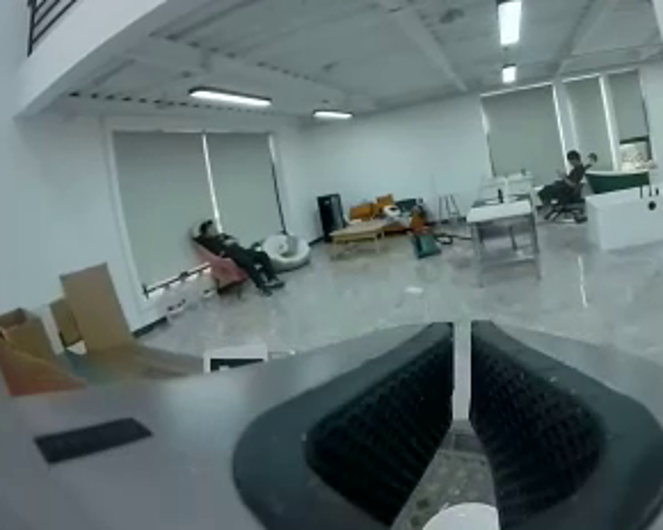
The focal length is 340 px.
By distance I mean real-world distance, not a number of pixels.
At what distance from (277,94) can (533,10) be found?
3.502 metres

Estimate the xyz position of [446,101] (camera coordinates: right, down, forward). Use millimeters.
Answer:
(2011, -2963, 5635)

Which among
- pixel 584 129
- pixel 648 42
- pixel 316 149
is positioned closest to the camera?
pixel 648 42

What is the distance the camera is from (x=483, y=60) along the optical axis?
3852 mm

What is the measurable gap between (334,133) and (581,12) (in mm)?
5161

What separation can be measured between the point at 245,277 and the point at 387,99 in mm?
3743

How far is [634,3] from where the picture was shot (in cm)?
189.2

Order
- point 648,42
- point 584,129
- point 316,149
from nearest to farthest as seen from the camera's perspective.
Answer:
point 648,42 → point 584,129 → point 316,149

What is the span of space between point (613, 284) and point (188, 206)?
18.032 feet

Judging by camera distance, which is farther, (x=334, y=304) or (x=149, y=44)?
(x=334, y=304)

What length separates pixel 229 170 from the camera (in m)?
5.996

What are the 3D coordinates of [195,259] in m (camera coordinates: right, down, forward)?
(-1.979, -0.025, 5.374)

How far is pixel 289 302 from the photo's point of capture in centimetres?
460.3

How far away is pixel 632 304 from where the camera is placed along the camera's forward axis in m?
2.198

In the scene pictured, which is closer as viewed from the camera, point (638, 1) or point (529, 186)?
point (638, 1)

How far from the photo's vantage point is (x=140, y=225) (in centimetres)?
461.3

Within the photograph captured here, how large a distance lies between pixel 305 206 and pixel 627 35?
6.482m

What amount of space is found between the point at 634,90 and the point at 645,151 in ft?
4.051

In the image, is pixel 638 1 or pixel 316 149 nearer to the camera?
pixel 638 1

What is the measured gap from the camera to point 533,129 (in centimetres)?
514.4

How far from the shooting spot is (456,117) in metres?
5.667

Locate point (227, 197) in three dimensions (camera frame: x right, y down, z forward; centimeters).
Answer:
(-174.2, -103.9, 594.2)

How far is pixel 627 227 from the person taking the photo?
3071 millimetres
